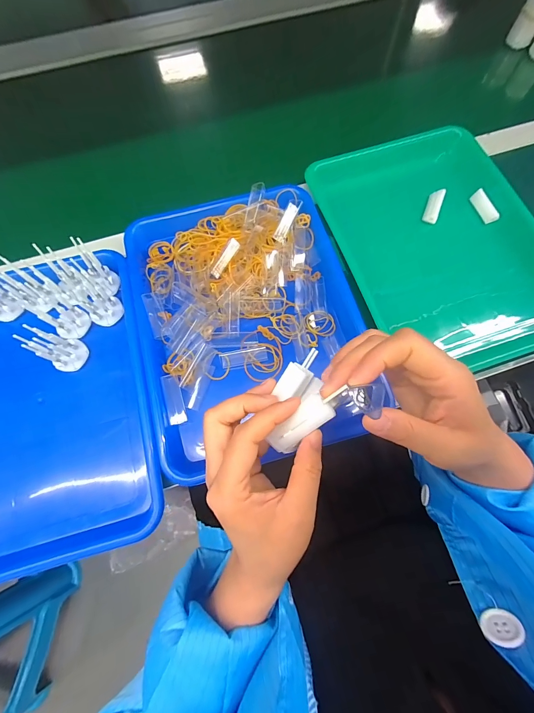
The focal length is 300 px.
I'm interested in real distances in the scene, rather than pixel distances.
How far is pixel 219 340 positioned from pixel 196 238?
0.148 meters

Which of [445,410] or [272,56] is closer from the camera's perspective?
[445,410]

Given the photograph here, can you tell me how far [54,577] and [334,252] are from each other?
45.63 inches

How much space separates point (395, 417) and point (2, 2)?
161.6cm

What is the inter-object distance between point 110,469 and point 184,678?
18.7 cm

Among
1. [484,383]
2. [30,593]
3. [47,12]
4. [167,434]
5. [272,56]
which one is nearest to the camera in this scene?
[167,434]

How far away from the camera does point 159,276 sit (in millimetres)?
391

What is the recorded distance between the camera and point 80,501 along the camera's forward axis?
0.312m

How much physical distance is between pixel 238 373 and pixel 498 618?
10.84 inches

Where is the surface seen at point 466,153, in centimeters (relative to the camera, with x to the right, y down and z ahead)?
(28.3, -28.7, 42.6)

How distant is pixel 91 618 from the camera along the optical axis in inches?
35.48

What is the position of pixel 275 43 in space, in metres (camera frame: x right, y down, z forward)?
(0.035, -1.236, 1.194)

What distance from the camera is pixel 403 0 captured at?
3.564ft

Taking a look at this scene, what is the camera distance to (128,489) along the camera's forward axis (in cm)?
31.3

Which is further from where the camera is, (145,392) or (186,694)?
(145,392)

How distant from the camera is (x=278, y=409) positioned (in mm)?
194

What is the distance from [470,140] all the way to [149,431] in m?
0.569

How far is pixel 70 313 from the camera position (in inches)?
14.05

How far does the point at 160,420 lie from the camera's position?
314mm

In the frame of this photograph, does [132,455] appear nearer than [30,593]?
Yes

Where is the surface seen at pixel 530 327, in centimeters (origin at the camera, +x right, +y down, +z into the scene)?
(31.6, -3.4, 36.2)

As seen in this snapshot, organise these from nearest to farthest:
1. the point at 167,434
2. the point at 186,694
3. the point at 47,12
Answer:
the point at 186,694 < the point at 167,434 < the point at 47,12

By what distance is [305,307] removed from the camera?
37.2 centimetres
